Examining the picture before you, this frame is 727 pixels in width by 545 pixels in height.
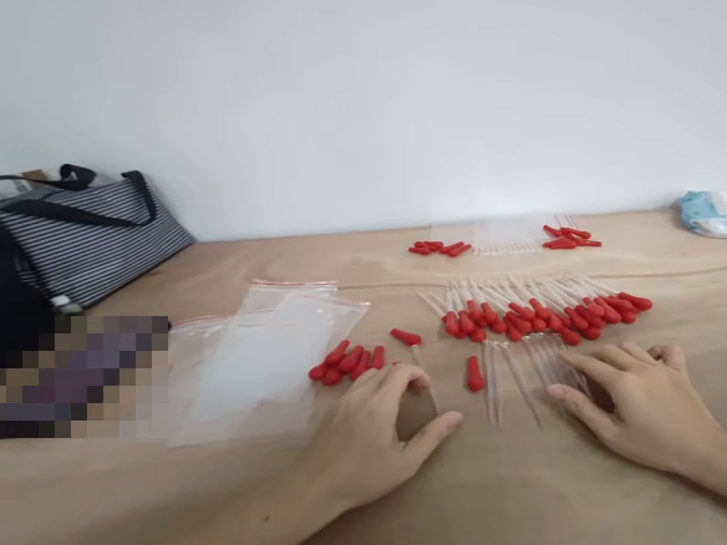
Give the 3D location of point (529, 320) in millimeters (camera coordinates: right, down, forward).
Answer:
(164, 66, 383)

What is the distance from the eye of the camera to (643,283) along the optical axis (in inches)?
16.56

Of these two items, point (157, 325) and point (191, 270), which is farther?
point (191, 270)

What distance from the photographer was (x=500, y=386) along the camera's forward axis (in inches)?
13.79

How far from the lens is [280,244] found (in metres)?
0.71

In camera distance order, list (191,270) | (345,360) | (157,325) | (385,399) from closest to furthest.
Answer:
(385,399) < (345,360) < (157,325) < (191,270)

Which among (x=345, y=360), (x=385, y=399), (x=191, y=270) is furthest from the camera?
(x=191, y=270)

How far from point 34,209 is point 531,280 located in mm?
601

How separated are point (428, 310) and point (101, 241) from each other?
17.94 inches

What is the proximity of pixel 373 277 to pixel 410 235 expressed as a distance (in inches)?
6.01

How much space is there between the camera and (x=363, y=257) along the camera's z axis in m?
0.62

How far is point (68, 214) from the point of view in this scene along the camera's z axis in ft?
1.95

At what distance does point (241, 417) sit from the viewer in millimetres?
406

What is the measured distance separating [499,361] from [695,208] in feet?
1.47

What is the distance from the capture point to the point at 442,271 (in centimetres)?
53.8

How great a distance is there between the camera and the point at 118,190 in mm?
669

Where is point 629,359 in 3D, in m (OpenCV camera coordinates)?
(0.205, 0.094, 0.287)

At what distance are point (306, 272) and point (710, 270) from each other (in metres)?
0.54

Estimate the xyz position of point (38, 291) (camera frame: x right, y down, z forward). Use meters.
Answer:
(-0.366, 0.017, 0.607)

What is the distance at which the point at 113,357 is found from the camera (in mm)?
555

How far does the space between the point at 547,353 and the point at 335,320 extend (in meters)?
0.23

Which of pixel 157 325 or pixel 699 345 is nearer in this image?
pixel 699 345
